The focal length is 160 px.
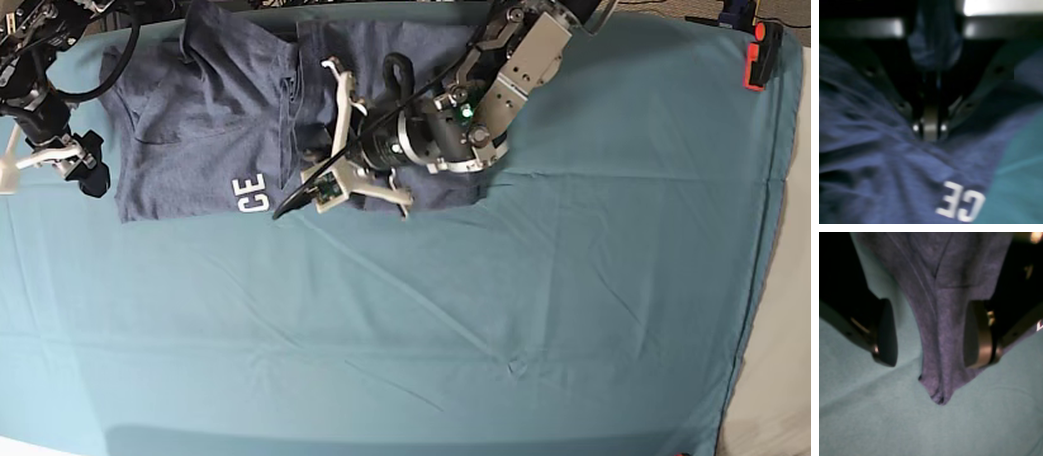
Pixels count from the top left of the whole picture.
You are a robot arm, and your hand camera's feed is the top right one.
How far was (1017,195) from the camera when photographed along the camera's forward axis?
7.50 inches

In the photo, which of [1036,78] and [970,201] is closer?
[1036,78]

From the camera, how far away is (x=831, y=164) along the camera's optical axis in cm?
18.7

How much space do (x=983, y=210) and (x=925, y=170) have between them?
88mm

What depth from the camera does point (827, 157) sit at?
191mm

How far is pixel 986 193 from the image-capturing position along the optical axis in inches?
7.71

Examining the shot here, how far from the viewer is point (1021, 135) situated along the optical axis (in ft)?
0.567

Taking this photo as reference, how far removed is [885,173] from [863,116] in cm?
7.4

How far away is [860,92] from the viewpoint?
0.149m

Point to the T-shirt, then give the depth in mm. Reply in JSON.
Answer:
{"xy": [875, 174], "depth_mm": 189}

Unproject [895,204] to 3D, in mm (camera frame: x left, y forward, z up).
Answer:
(43, 203, -112)

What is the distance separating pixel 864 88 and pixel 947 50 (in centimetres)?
8.3

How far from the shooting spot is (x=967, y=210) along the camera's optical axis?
0.200 meters

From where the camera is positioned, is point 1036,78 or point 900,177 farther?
point 900,177

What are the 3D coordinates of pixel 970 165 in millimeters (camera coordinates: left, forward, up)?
(-45, 182, -61)

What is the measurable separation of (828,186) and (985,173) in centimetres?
18.2

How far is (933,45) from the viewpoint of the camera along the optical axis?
0.144m

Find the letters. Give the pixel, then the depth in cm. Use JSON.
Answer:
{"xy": [960, 203], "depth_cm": 19.7}
